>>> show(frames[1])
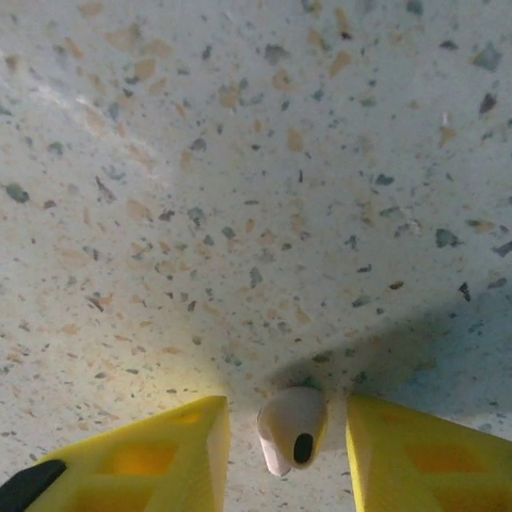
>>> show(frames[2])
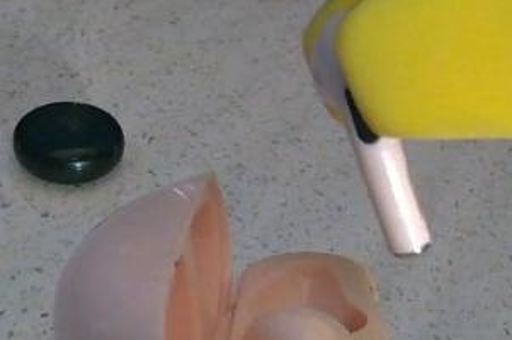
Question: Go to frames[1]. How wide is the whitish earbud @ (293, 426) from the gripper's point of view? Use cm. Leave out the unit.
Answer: 1.4

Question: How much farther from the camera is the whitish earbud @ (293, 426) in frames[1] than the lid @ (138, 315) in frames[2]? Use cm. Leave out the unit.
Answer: 2.2

